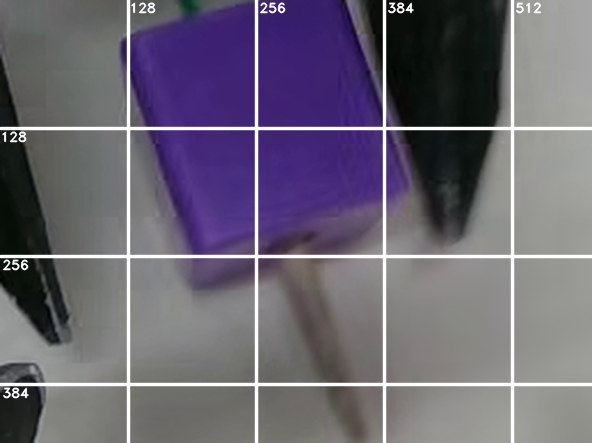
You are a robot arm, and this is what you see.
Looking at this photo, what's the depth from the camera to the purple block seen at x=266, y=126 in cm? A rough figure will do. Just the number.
12
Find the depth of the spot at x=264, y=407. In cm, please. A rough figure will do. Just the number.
13
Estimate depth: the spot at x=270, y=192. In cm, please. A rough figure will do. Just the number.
11
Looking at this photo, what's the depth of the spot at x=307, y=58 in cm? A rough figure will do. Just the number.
12
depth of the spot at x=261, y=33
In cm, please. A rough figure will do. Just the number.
12
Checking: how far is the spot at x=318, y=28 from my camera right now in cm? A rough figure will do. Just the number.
12
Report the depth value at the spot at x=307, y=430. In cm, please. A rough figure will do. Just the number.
13
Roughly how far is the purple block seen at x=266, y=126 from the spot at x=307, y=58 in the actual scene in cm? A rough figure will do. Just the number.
1
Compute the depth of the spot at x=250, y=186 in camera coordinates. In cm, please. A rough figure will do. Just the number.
11
